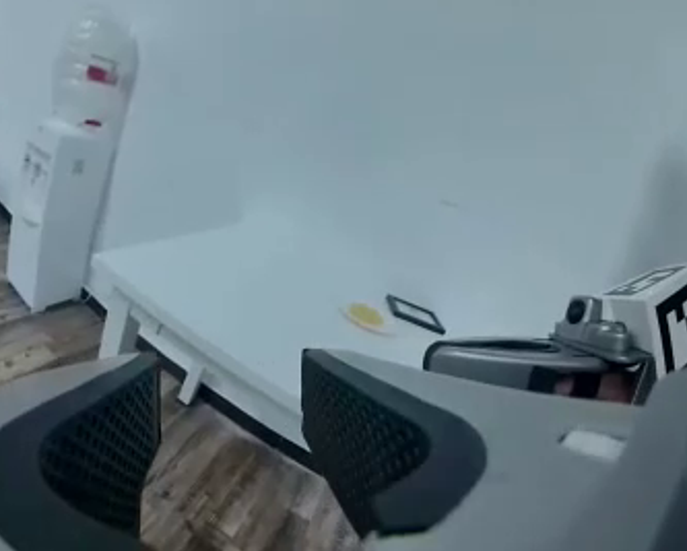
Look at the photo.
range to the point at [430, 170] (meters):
0.892
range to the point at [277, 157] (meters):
0.943
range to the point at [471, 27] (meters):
0.755
